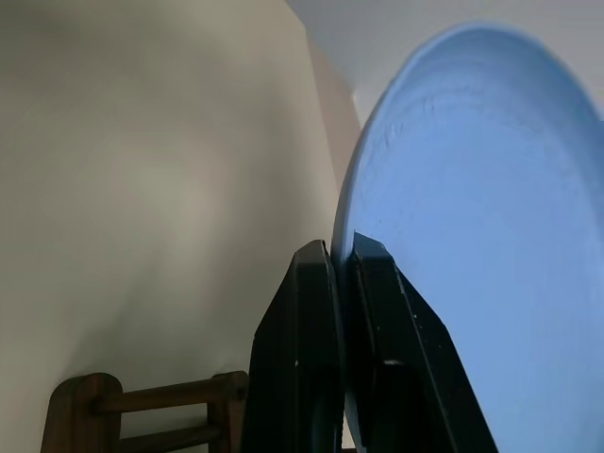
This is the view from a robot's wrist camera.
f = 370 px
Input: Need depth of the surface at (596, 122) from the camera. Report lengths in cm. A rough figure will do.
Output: I'd estimate 17 cm.
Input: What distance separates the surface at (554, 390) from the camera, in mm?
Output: It's 156 mm away.
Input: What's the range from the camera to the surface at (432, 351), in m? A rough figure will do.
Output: It's 0.06 m away.
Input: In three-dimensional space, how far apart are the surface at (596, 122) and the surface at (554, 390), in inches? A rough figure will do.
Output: Roughly 5 in in a straight line.
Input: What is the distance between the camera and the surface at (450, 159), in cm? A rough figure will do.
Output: The depth is 14 cm.
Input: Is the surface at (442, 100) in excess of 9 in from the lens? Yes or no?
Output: No.
